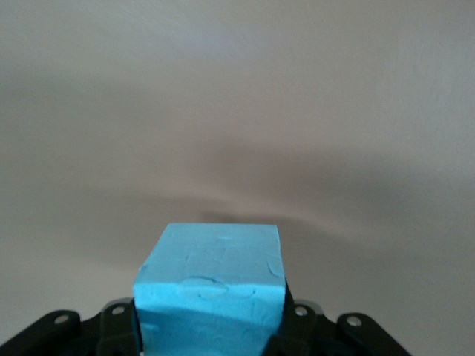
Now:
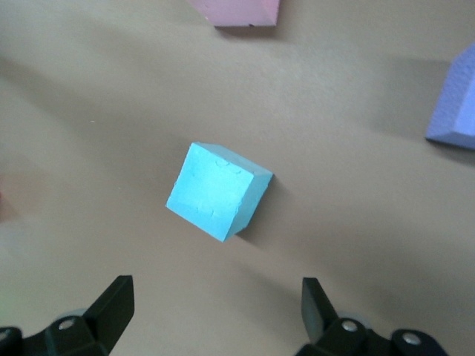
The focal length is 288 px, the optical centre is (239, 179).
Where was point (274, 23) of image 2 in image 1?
out of view
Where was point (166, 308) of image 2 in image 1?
out of view
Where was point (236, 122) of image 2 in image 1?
out of view
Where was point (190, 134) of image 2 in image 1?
out of view
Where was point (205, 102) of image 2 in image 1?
out of view
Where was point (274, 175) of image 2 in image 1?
out of view
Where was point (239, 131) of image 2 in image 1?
out of view
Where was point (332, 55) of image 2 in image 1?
out of view
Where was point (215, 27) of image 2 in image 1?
out of view
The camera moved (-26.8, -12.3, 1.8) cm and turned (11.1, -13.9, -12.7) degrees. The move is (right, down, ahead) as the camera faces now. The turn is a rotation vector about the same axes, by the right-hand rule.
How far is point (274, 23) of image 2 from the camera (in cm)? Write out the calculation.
In image 1: out of view, so can't triangulate
Depth by eye ≈ 26.2 cm
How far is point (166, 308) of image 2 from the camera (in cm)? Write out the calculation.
In image 1: out of view, so can't triangulate
Depth by eye ≈ 32.9 cm
